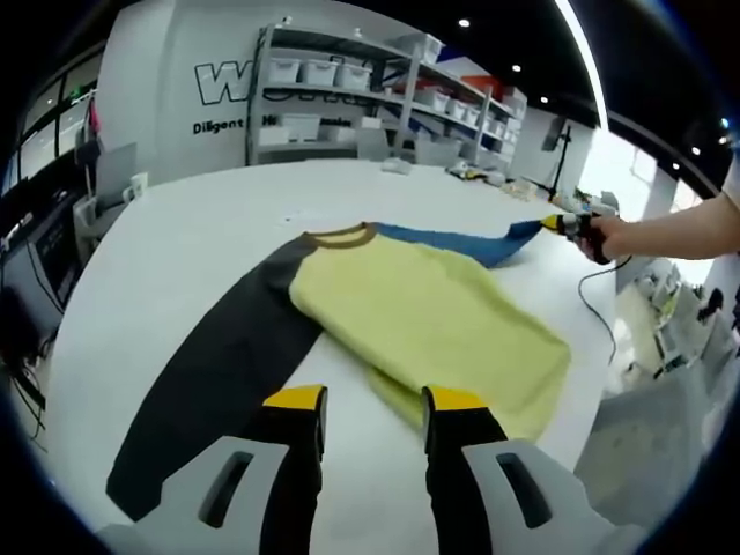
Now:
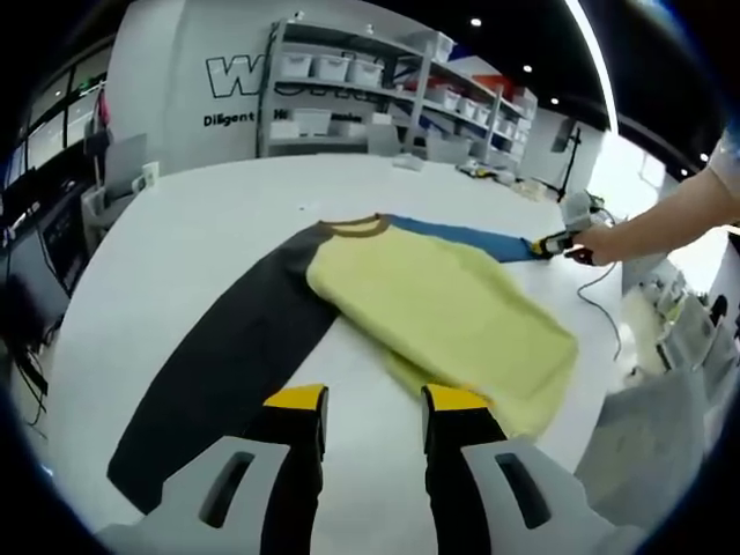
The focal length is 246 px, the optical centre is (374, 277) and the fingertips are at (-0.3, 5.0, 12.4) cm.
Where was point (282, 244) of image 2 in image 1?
[267, 258]
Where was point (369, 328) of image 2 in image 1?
[351, 345]
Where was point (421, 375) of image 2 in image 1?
[402, 390]
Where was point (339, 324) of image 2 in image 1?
[322, 340]
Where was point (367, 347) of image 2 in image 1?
[350, 363]
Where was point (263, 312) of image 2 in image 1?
[248, 329]
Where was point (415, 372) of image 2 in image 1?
[396, 388]
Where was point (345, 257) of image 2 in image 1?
[329, 270]
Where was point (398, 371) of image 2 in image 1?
[380, 387]
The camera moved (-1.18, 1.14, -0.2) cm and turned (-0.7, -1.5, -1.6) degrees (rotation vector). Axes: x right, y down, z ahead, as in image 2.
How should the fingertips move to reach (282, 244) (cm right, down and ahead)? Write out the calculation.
Same point in image 1: (267, 258)
Lens distortion: small
Corrected for the turn = (267, 258) rotated by (0.7, 1.5, 1.6) degrees = (275, 252)
Parallax in y = 252 - 244 = 8 px, too small to triangulate
Estimated depth ≈ 33.9 cm
Right of the camera ≈ -13.4 cm
Down from the camera ≈ -4.7 cm
Offset = (right, down, depth) - fingertips = (-13.4, -4.7, 33.9) - (-0.3, 5.0, 12.4) = (-13.1, -9.7, 21.5) cm
Between the fingers? no
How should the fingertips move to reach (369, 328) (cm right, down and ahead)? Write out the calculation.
Same point in image 1: (351, 345)
Lens distortion: too large to triangulate
Estimated depth ≈ 22.5 cm
Right of the camera = (x - centre x) * depth / focal length = (369 - 374) * 22.5 / 246 = -0.5 cm
Down from the camera = (y - centre y) * depth / focal length = (328 - 277) * 22.5 / 246 = 4.7 cm
Offset = (right, down, depth) - fingertips = (-0.5, 4.7, 22.5) - (-0.3, 5.0, 12.4) = (-0.2, -0.3, 10.1) cm
Between the fingers? no
